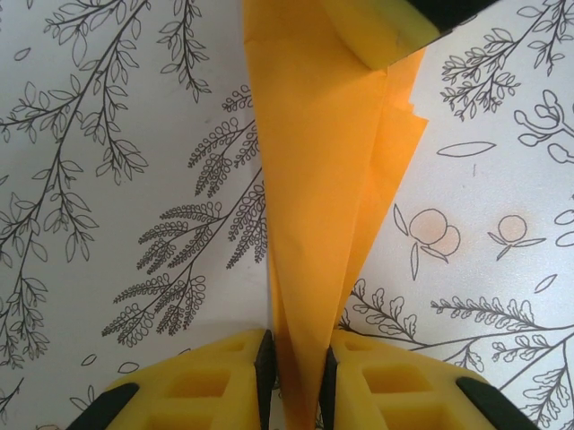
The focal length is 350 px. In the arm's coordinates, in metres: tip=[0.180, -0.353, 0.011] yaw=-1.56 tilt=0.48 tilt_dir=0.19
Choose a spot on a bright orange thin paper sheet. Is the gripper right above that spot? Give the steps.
Bright orange thin paper sheet: at (339, 130)
Going straight down, the gripper lands at: (296, 343)
Gap right in the image: about 0.013 m
Gap up in the image: about 0.055 m
Image right, in the arm's axes = (cos(yaw), sin(yaw)) = (cos(-1.56), sin(-1.56)) = (0.011, -1.000)
Image up, in the arm's axes = (-sin(yaw), cos(yaw)) = (1.000, 0.011)
Move = gap right * image right + gap up * image up = 0.013 * (0.011, -1.000) + 0.055 * (1.000, 0.011) = (0.055, -0.012) m
New position = tip + move = (0.180, -0.353) + (0.055, -0.012) = (0.235, -0.365) m
Length of the move = sqrt(0.055^2 + (-0.012)^2) = 0.056 m
Lined up (within 0.02 m)? 0.056 >= 0.02, so no
